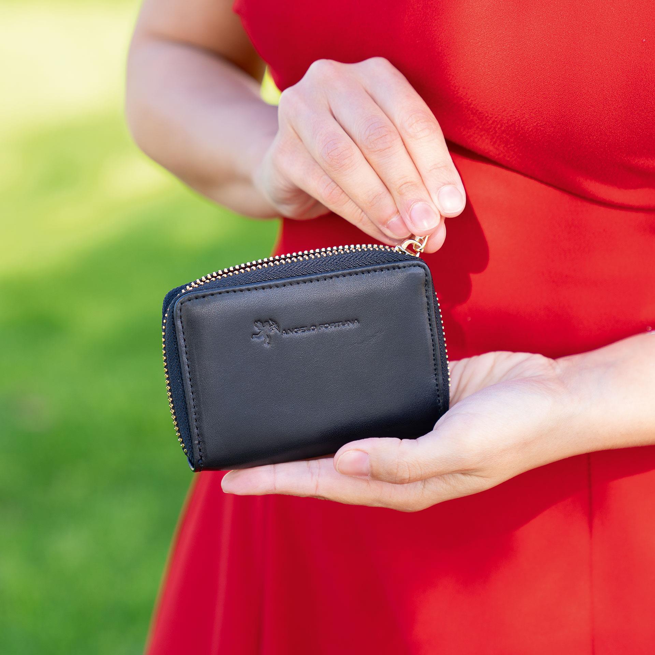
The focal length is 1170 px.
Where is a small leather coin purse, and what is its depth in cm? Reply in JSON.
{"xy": [304, 355], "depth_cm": 46.1}
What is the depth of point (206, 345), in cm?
45.1
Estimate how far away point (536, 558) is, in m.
0.480
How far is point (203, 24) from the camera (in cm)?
57.8
